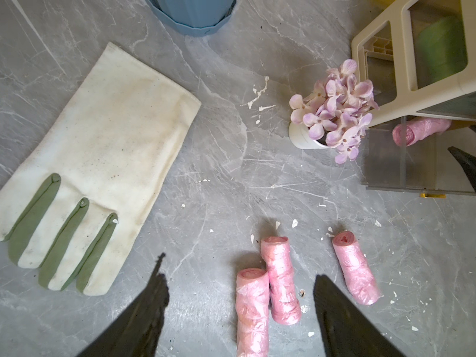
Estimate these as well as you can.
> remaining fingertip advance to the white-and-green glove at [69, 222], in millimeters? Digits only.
109
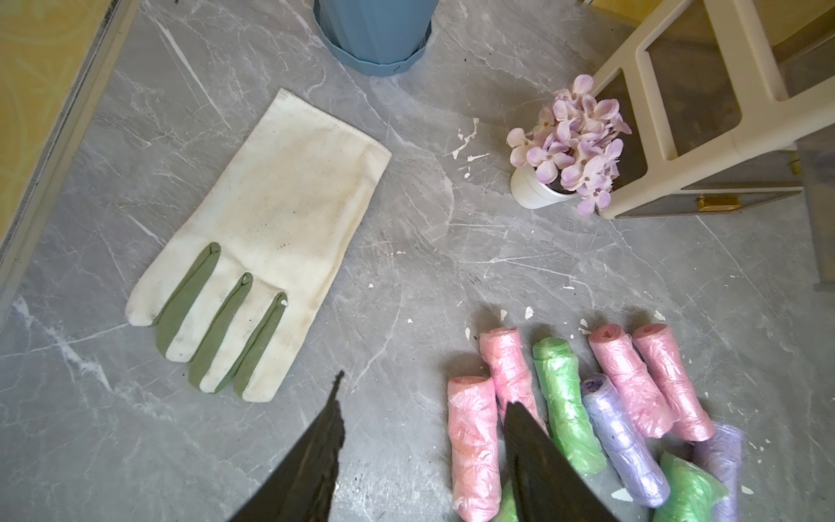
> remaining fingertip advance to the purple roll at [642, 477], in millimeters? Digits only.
90
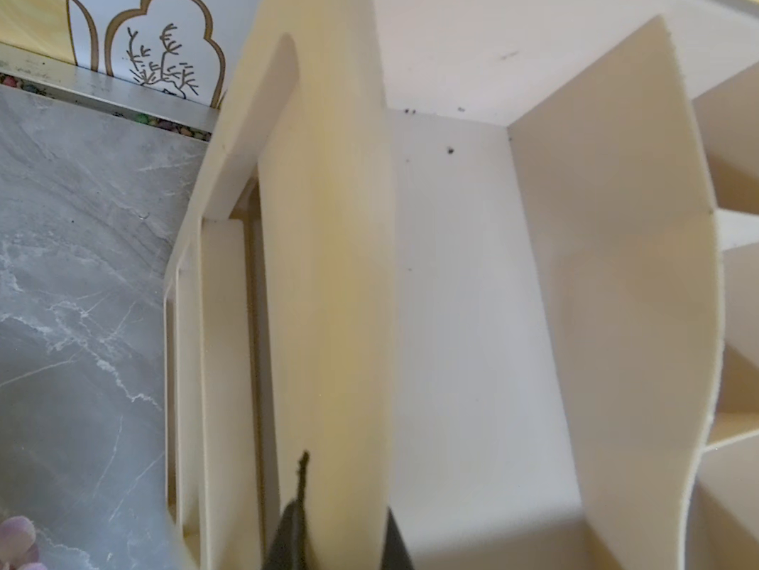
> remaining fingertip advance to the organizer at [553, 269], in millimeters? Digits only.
107
